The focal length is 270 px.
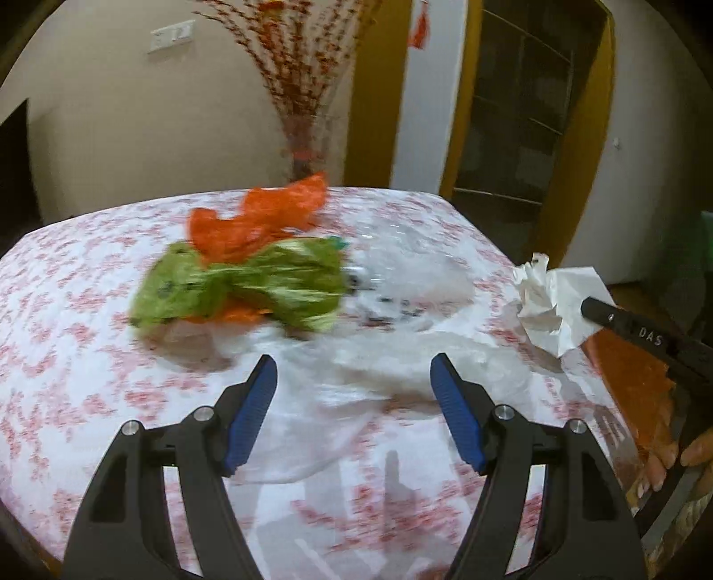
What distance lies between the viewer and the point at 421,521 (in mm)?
114

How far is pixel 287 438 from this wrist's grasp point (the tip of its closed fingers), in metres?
0.073

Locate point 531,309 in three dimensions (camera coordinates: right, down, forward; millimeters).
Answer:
(154, 15, 203)

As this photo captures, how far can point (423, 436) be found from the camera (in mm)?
159

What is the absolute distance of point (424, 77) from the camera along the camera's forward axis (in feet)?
2.188

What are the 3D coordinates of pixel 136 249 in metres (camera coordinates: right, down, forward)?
(-0.302, -0.059, 0.288)

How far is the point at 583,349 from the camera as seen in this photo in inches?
9.69

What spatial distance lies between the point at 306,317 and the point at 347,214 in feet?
0.855

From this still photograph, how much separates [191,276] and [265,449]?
0.394ft

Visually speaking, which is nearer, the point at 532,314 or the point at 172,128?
the point at 532,314

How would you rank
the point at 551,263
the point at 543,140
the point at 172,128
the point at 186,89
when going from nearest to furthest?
the point at 186,89 < the point at 172,128 < the point at 543,140 < the point at 551,263

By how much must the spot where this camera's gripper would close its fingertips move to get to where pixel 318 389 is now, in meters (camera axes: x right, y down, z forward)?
(-0.022, 0.025, 0.031)

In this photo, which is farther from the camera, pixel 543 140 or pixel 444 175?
pixel 543 140

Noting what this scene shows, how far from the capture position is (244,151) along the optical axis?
29.35 inches

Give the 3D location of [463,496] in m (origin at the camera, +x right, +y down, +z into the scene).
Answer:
(0.068, 0.127, 0.125)

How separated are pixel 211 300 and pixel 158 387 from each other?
8.6 centimetres

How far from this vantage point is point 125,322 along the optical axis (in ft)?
0.641

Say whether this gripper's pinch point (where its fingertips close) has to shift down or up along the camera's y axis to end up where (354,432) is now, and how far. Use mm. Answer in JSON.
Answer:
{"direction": "down", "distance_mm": 54}

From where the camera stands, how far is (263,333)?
177mm

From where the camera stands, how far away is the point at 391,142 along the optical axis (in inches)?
31.30

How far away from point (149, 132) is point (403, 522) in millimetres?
1065

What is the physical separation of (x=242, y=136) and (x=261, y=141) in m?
0.066

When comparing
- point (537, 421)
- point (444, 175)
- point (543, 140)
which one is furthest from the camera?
point (543, 140)

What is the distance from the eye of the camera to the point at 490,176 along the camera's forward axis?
4.130ft

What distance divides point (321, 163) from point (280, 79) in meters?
0.208

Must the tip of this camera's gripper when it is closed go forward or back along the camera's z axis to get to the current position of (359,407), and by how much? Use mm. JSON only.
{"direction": "forward", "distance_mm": 37}

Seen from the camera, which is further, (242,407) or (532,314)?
(532,314)
